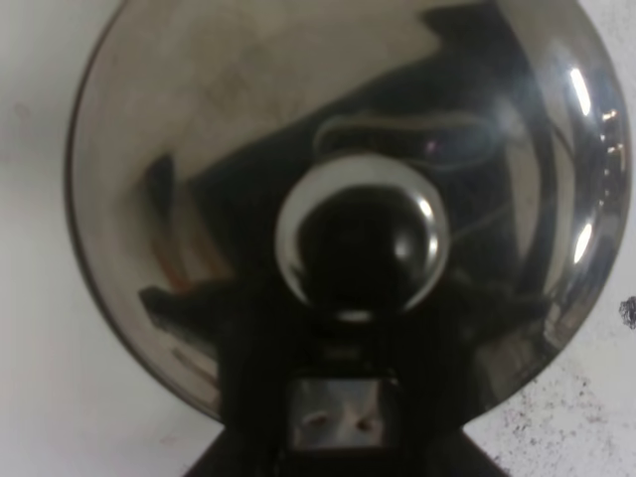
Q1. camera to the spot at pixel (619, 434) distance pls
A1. 17.4 cm

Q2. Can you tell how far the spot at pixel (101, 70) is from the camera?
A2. 16.4 cm

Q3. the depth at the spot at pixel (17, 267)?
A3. 17.4 cm

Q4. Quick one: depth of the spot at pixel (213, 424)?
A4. 17.7 cm

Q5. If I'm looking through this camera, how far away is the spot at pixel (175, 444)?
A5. 17.8 cm

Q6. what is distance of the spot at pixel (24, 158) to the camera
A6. 17.0 cm

